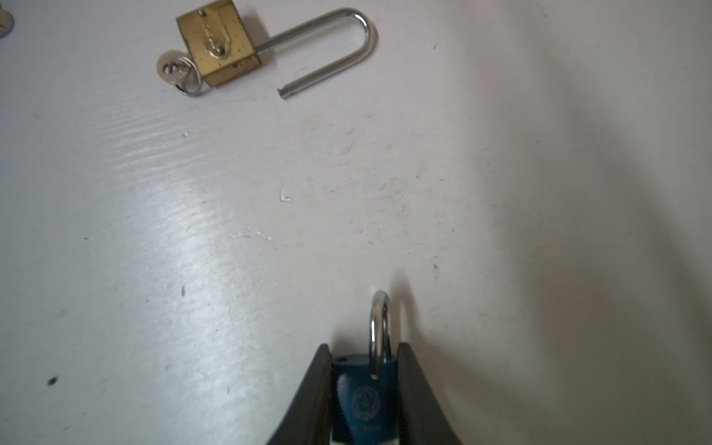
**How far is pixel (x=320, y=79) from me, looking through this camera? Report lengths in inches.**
4.7

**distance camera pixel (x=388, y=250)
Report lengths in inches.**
4.2

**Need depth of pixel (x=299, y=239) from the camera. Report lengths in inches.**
4.2

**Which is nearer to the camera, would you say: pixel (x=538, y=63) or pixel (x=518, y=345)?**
pixel (x=518, y=345)

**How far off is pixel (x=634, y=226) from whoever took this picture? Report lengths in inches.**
4.4

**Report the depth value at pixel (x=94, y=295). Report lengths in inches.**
4.0

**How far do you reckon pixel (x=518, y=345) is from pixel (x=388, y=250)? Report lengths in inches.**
2.6

